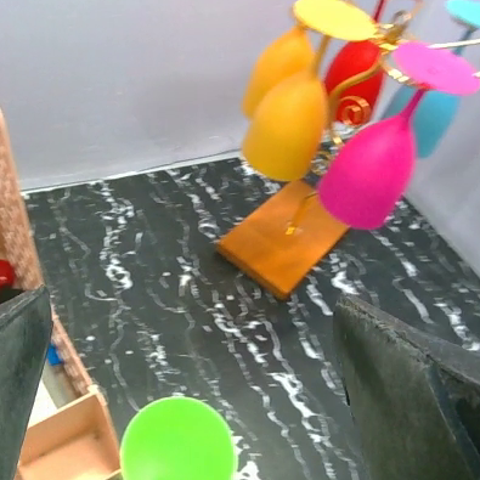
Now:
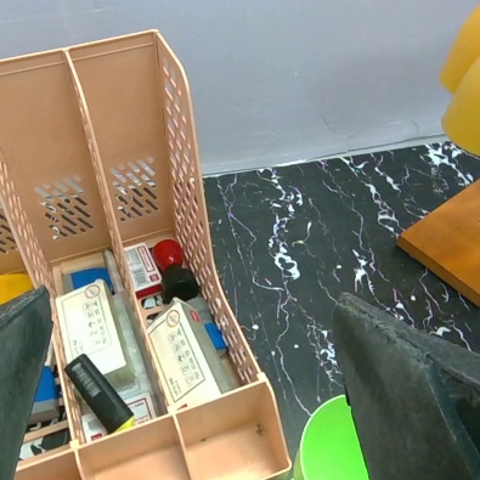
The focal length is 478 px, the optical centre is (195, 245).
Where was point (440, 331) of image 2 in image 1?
[252, 324]
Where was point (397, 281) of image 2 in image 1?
[217, 283]
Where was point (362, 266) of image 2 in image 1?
[186, 272]
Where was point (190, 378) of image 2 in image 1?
hidden
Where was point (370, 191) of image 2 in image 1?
[192, 201]
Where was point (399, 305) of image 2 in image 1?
[218, 305]
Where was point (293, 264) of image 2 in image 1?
[125, 274]
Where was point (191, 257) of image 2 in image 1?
[21, 276]
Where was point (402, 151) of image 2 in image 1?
[221, 162]
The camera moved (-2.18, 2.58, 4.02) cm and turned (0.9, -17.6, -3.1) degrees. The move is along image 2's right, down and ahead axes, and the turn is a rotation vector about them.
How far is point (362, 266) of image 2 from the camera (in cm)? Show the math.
In image 1: (186, 272)
Lens distortion: small
Corrected for the turn = (186, 272) rotated by (-0.9, 17.6, 3.1) degrees = (335, 284)
Disparity in x = 335 - 362 = -27 px
Pixels from centre = 335 - 195 = 140 px
Depth = (focal length * move right - pixels from centre * move ahead) / disparity = (478 * (-2.18) - 140 * 4.02) / (-27) = (-1042.04 - 562.8) / (-27) = -1604.84 / (-27) = 59.4 cm
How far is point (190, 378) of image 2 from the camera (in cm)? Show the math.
In image 1: hidden, so can't triangulate
Estimated depth ~ 43.9 cm
